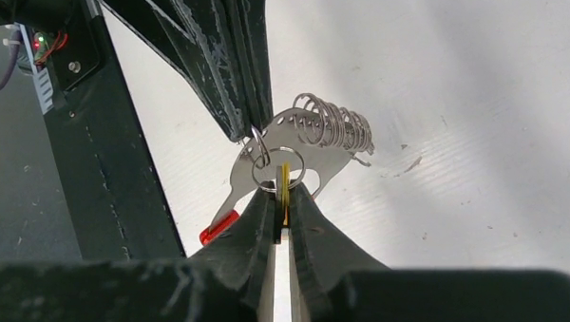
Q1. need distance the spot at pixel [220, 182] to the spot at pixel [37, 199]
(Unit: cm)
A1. 26.7 cm

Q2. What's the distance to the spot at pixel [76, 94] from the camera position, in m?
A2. 0.487 m

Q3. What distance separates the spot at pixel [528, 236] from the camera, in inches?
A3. 11.8 in

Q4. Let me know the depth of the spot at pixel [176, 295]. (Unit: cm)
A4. 3.2 cm

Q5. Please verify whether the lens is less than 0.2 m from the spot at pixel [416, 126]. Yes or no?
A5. no

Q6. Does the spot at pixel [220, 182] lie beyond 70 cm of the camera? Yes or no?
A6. no

